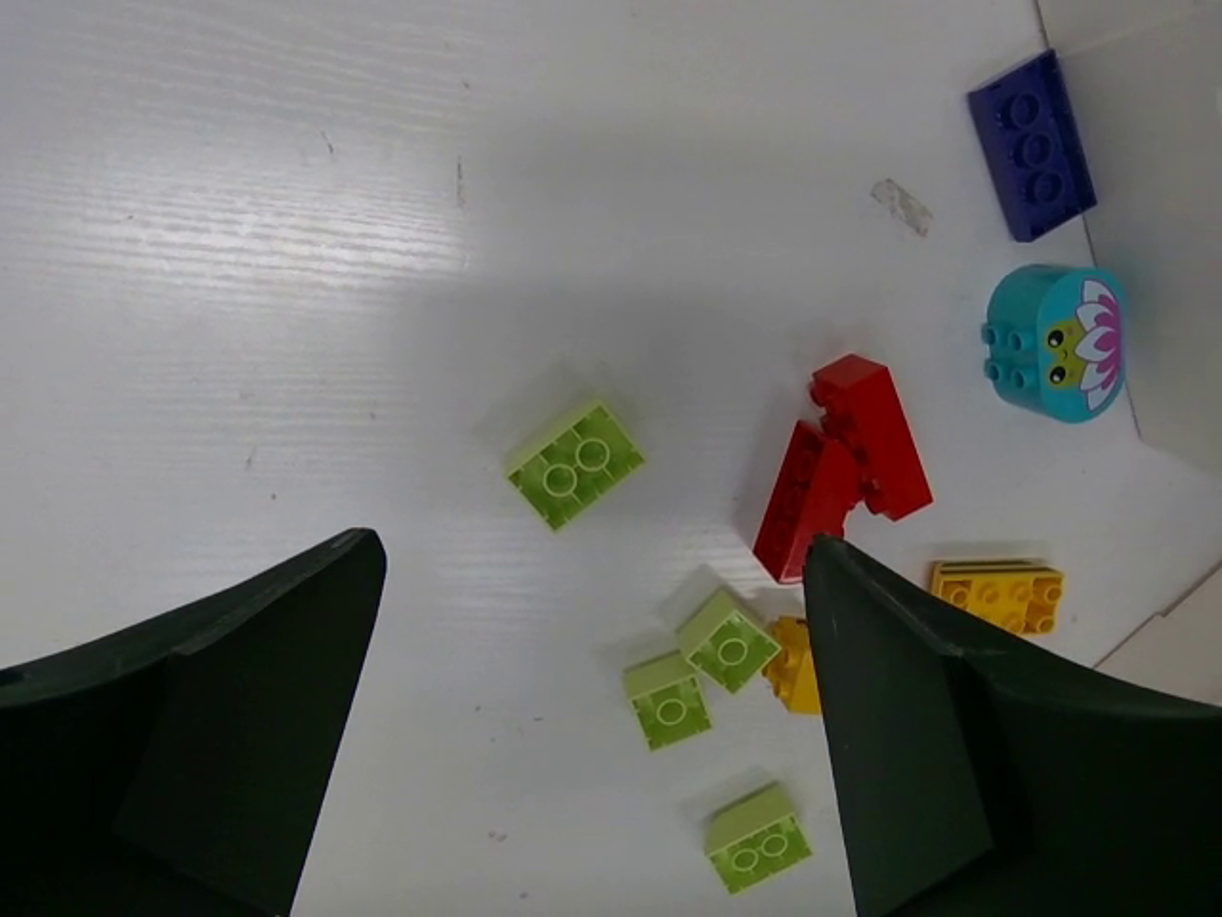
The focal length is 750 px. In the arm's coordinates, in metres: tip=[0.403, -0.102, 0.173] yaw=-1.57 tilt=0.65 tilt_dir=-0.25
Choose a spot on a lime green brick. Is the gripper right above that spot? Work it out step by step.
Lime green brick: pixel (562, 472)
Where the gripper would land: (528, 407)
Error right in the image ≈ 0.012 m
Error up in the image ≈ -0.023 m
Image right, in the arm's axes = (cos(yaw), sin(yaw)) = (cos(-1.57), sin(-1.57)) = (0.001, -1.000)
Image up, in the arm's axes = (-sin(yaw), cos(yaw)) = (1.000, 0.001)
Move = error right * image right + error up * image up = 0.012 * (0.001, -1.000) + (-0.023) * (1.000, 0.001) = (-0.023, -0.012) m
New position = tip + move = (0.403, -0.102) + (-0.023, -0.012) = (0.380, -0.114) m
Length of the move = sqrt((-0.023)^2 + (-0.012)^2) = 0.026 m
Lined up (within 0.02 m)? 0.026 >= 0.02, so no
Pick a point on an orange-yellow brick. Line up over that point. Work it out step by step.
Orange-yellow brick: pixel (791, 673)
Where the gripper would land: (528, 407)
Error right in the image ≈ 0.111 m
Error up in the image ≈ -0.117 m
Image right, in the arm's axes = (cos(yaw), sin(yaw)) = (cos(-1.57), sin(-1.57)) = (0.001, -1.000)
Image up, in the arm's axes = (-sin(yaw), cos(yaw)) = (1.000, 0.001)
Move = error right * image right + error up * image up = 0.111 * (0.001, -1.000) + (-0.117) * (1.000, 0.001) = (-0.117, -0.111) m
New position = tip + move = (0.403, -0.102) + (-0.117, -0.111) = (0.286, -0.213) m
Length of the move = sqrt((-0.117)^2 + (-0.111)^2) = 0.161 m
Already lined up (within 0.02 m)? 0.161 >= 0.02, so no
